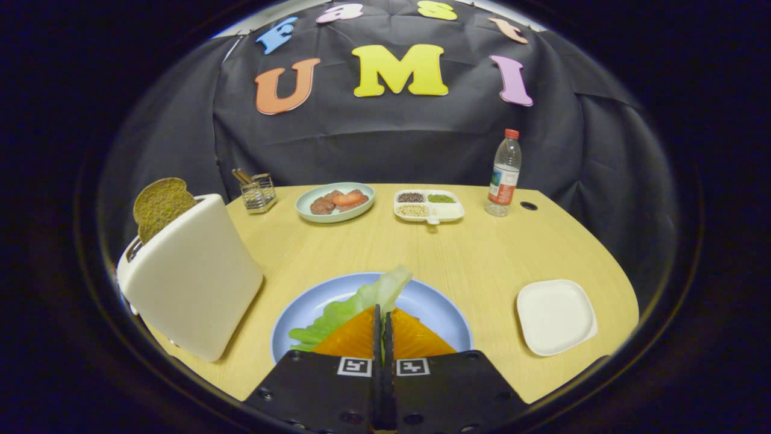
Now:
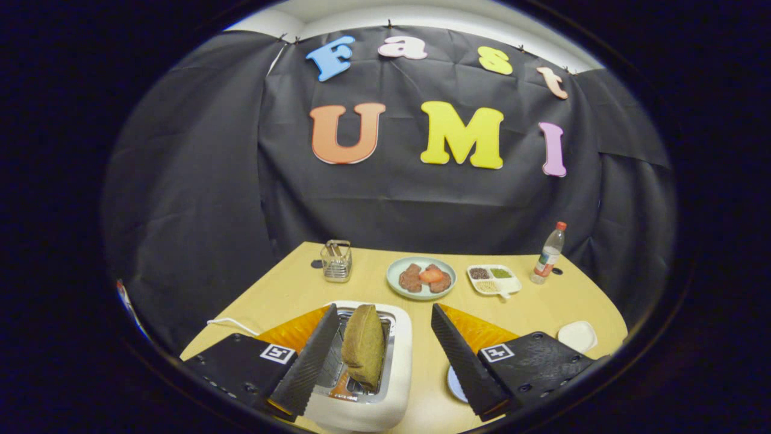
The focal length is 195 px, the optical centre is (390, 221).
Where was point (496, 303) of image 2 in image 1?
[421, 232]
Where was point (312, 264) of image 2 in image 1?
[248, 204]
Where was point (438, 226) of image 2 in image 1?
[378, 158]
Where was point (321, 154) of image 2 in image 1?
[263, 108]
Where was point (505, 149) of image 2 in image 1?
[450, 77]
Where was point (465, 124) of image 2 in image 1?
[399, 59]
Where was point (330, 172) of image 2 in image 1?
[271, 122]
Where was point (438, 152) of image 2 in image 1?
[372, 85]
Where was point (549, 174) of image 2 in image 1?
[509, 101]
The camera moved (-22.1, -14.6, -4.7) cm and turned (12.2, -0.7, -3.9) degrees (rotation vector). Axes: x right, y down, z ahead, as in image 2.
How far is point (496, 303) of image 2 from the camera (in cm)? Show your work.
In image 1: (421, 232)
Lens distortion: too large to triangulate
Depth ≈ 42.0 cm
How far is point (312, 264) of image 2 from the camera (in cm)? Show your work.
In image 1: (248, 204)
Lens distortion: too large to triangulate
Depth ≈ 58.4 cm
